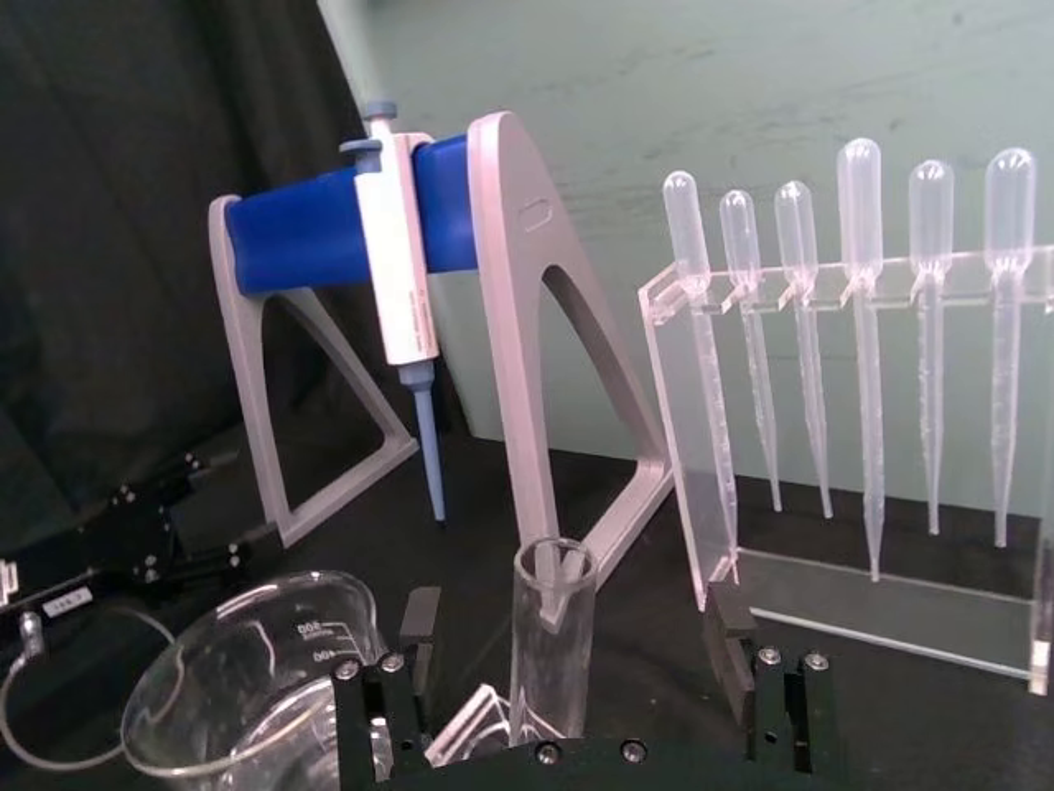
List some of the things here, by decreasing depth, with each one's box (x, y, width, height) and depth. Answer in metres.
- blue and white pipette stand: [209, 104, 463, 479]; 0.352 m
- white and blue micropipette: [341, 102, 105, 420]; 0.343 m
- clear acrylic rack: [639, 246, 415, 448]; 0.312 m
- clear glass beaker: [122, 572, 263, 219]; 0.283 m
- clear plastic transfer pipette: [662, 171, 76, 381]; 0.277 m
- clear plastic transfer pipette: [720, 190, 62, 323]; 0.268 m
- clear plastic transfer pipette: [774, 181, 59, 338]; 0.254 m
- clear plastic transfer pipette: [837, 138, 47, 444]; 0.235 m
- clear plastic transfer pipette: [909, 160, 45, 376]; 0.228 m
- clear plastic transfer pipette: [985, 148, 51, 399]; 0.215 m

